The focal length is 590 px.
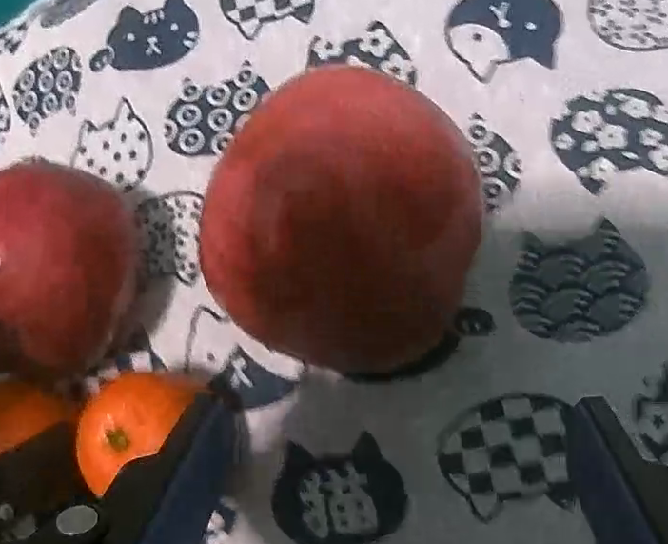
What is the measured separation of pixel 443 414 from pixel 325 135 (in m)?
0.085

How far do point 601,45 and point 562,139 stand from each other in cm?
3.8

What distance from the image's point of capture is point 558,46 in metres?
0.172

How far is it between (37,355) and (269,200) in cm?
9.7

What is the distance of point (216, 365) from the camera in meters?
0.180

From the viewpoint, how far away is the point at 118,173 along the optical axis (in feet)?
0.691

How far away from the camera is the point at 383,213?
11.2 centimetres

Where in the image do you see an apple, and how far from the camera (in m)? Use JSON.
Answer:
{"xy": [342, 223], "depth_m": 0.111}

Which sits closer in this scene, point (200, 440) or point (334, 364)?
point (200, 440)

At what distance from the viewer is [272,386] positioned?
0.569ft

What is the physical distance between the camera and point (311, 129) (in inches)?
4.45

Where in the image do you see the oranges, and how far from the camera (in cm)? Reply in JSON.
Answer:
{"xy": [127, 428], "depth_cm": 14.0}

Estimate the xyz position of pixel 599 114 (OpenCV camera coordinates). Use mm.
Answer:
(82, -49, 165)

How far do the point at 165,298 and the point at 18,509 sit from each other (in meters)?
0.087

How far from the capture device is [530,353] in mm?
154

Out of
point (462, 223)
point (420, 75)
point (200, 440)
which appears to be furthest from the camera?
point (420, 75)

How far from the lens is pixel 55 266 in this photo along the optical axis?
14.7 centimetres

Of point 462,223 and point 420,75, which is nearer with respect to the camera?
point 462,223

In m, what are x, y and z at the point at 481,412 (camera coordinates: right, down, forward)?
(0.039, 0.038, 0.153)
